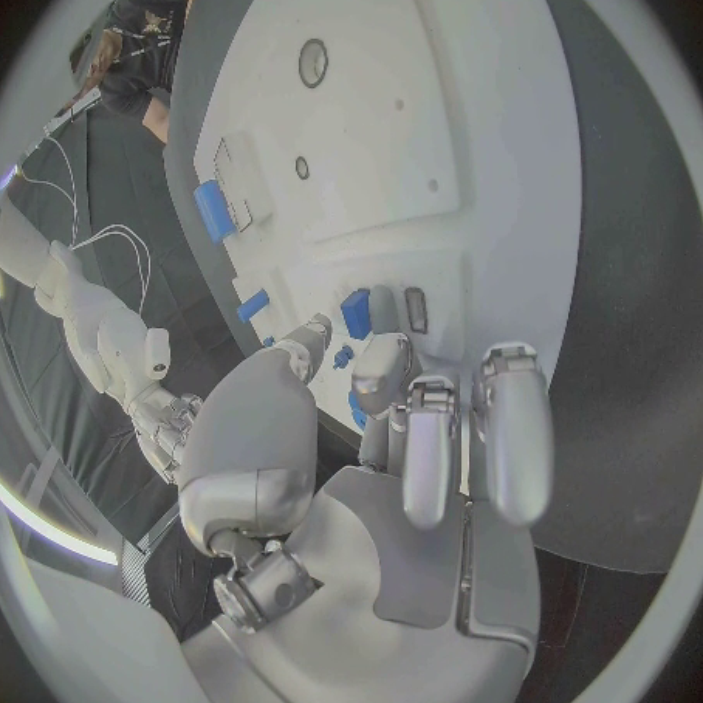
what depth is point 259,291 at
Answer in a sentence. The camera is 22.0 centimetres from point 259,291.
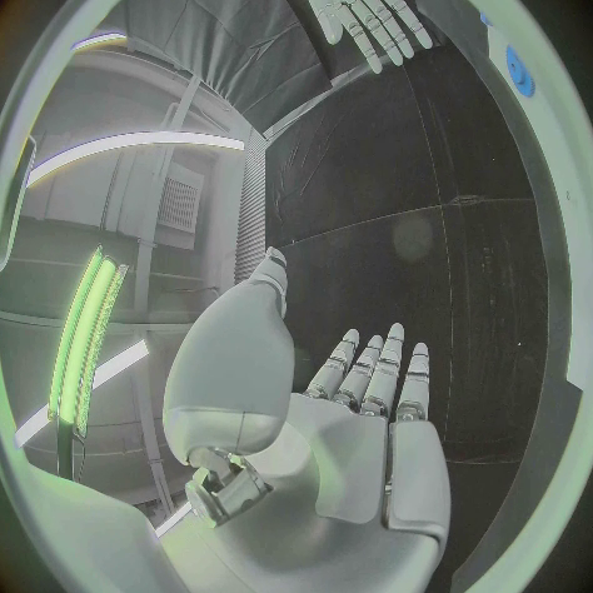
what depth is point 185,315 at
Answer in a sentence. The camera is 168.2 centimetres from point 185,315.
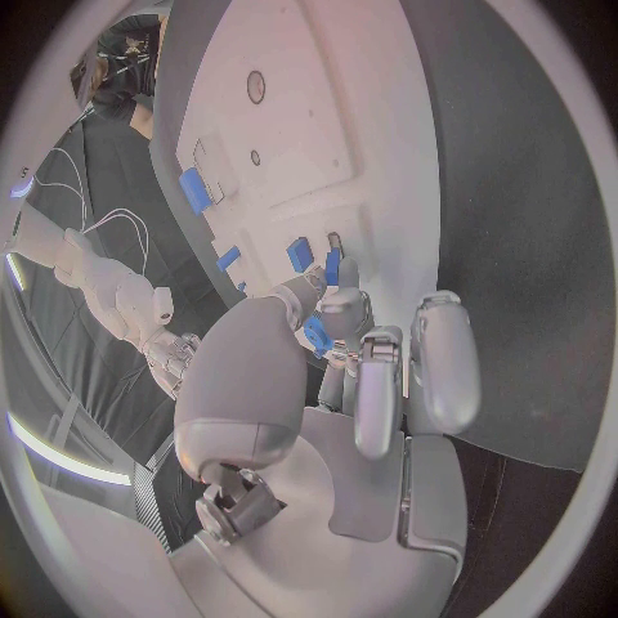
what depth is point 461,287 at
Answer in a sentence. The camera is 9.4 centimetres from point 461,287.
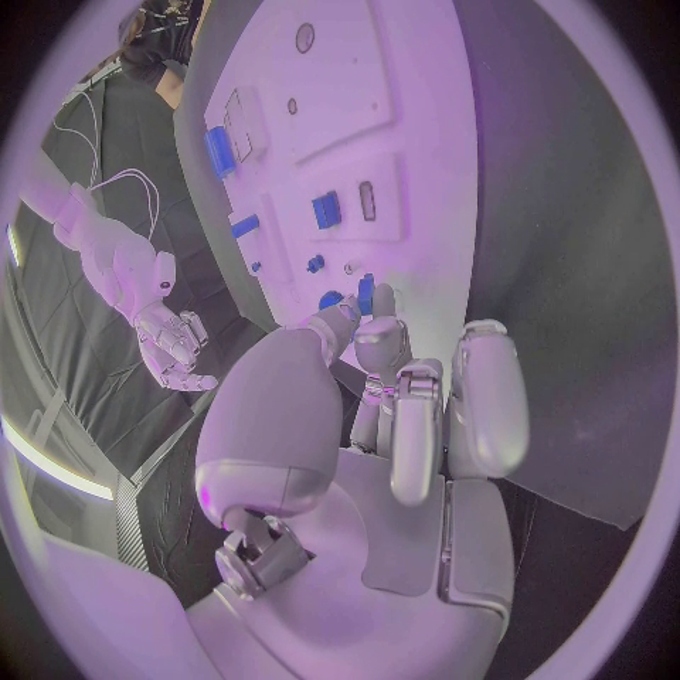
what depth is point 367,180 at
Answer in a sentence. The camera is 11.7 centimetres from point 367,180.
